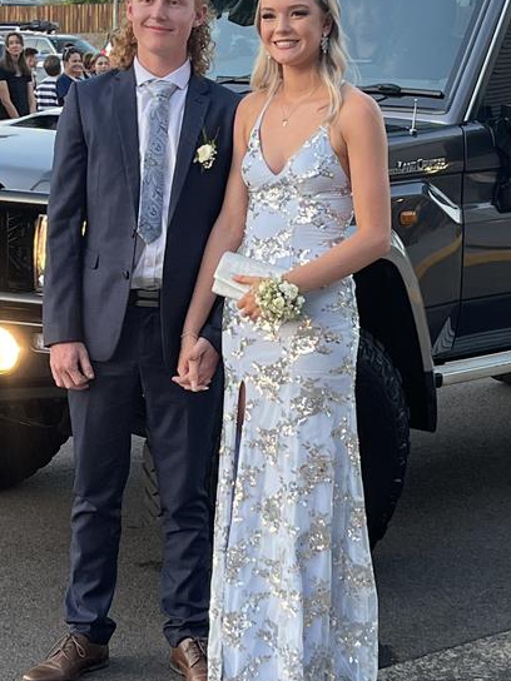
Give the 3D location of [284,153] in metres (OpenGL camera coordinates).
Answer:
(0.07, 0.47, -4.08)

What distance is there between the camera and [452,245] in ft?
17.6

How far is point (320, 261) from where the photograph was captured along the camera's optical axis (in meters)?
4.01

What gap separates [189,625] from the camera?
176 inches

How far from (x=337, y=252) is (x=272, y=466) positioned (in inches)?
22.1

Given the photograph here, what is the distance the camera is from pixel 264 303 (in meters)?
3.95

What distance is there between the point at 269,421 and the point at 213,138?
2.49 ft

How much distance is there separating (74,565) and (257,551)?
0.60 metres

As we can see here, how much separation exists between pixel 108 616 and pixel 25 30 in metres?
30.2

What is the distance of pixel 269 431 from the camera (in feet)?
13.4

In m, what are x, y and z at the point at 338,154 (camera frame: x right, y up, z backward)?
(0.21, 0.46, -4.03)

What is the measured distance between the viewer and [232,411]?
4.16m

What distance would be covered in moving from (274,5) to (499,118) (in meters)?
1.71

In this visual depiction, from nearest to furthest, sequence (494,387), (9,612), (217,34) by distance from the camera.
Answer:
(9,612) → (217,34) → (494,387)

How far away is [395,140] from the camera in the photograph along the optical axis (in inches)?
204

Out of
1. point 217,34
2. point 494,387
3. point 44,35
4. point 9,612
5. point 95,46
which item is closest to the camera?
point 9,612

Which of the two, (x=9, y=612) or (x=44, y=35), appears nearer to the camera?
(x=9, y=612)

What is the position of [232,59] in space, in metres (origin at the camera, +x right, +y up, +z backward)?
(-0.09, 1.05, -6.12)

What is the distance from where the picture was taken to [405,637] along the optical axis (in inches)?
190

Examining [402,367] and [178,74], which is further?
[402,367]

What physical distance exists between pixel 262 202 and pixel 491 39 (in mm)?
1747

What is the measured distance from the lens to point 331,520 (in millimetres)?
4081

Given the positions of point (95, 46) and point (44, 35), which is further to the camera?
point (95, 46)
